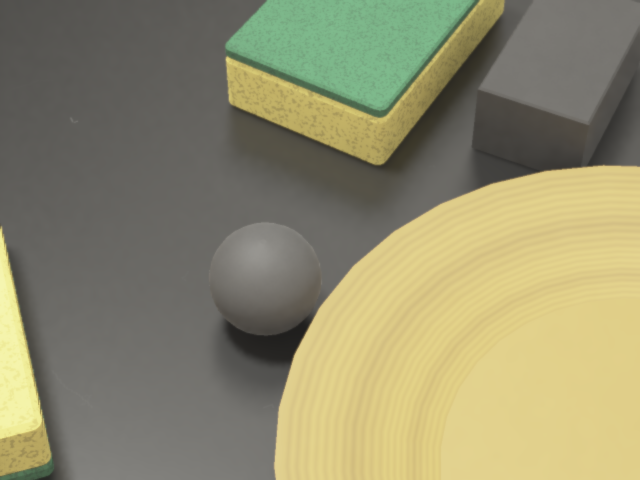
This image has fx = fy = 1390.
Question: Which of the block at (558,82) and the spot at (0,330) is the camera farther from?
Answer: The block at (558,82).

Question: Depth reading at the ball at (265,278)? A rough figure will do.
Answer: 0.47 metres.

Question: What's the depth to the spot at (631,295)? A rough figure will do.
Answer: 0.51 metres.

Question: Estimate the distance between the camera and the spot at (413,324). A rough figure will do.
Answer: 0.49 metres.

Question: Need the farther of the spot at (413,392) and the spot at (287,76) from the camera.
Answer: The spot at (287,76).

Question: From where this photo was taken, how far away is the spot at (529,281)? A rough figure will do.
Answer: 0.51 metres.

